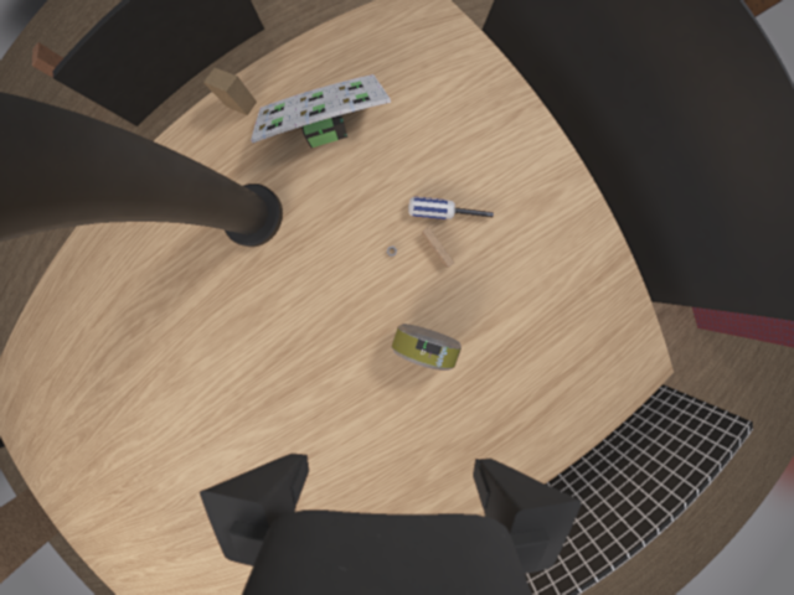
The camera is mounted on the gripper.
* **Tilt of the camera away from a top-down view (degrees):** 4
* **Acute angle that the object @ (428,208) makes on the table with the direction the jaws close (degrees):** 3
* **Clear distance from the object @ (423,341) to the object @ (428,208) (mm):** 142
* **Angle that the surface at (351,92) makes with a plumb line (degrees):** 51
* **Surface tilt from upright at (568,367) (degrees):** 90
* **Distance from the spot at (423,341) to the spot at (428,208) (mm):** 172
